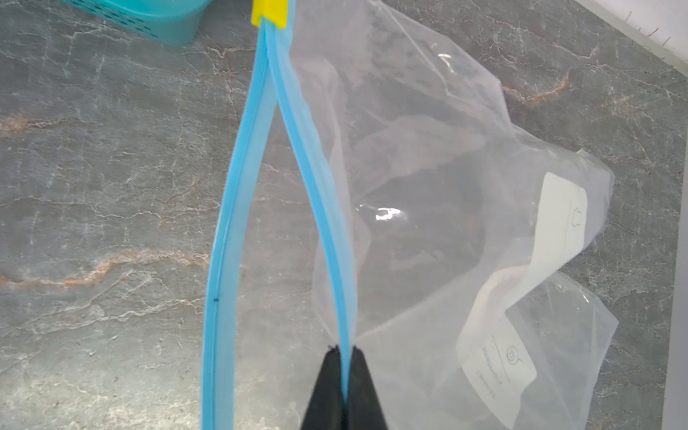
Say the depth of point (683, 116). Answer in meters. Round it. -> 0.43 m
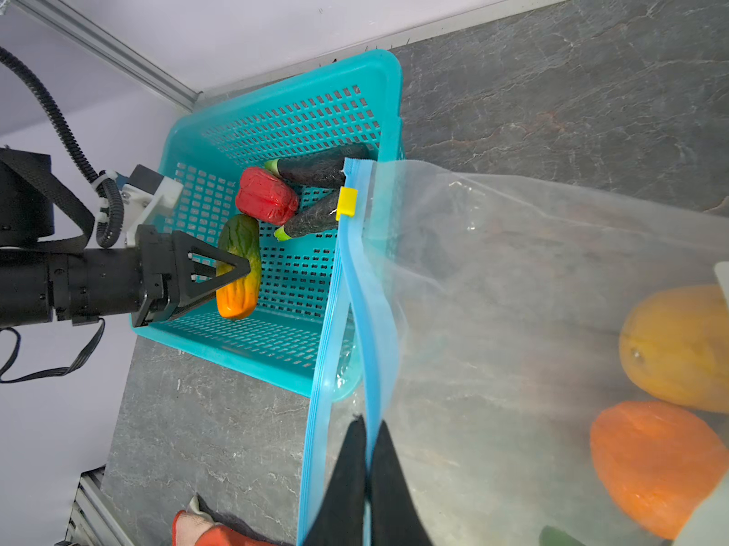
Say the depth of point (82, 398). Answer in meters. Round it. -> 0.58 m
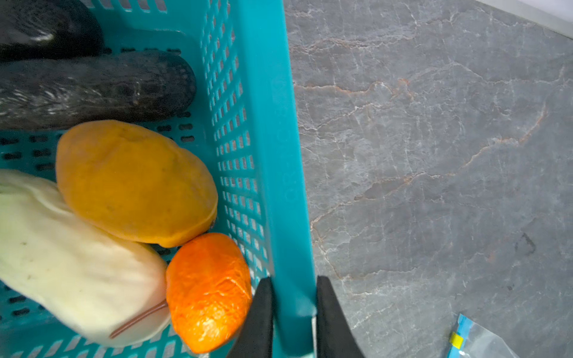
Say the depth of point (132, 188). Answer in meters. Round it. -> 0.11 m
